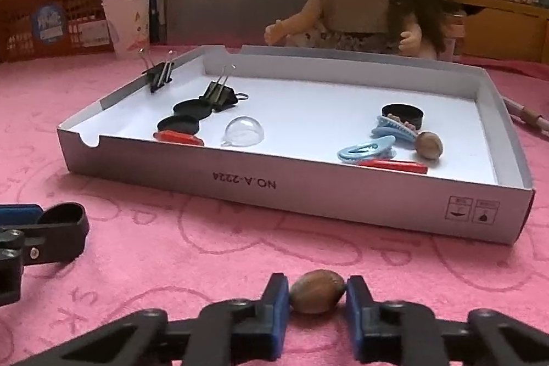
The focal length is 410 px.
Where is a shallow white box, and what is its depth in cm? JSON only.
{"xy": [431, 215], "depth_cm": 20.2}
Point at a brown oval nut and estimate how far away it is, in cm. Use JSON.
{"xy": [317, 291], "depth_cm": 15.2}
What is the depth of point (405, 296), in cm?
17.4
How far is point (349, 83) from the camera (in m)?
0.400
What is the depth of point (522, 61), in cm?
48.3
